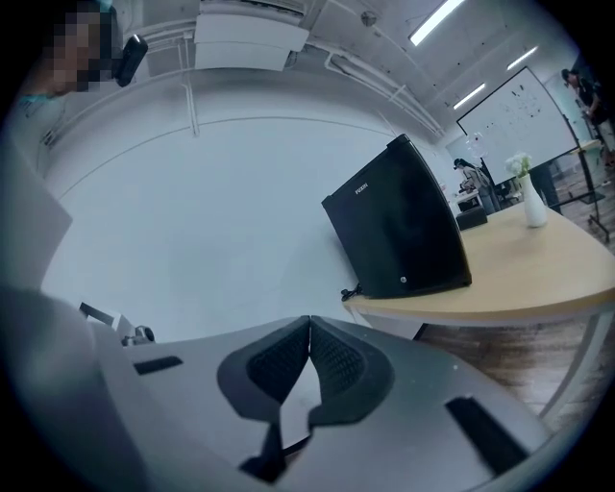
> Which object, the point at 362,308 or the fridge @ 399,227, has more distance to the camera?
The point at 362,308
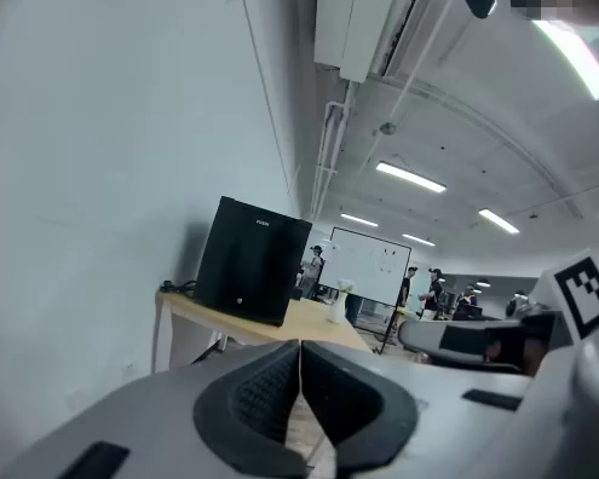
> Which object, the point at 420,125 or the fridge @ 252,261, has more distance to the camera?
The point at 420,125
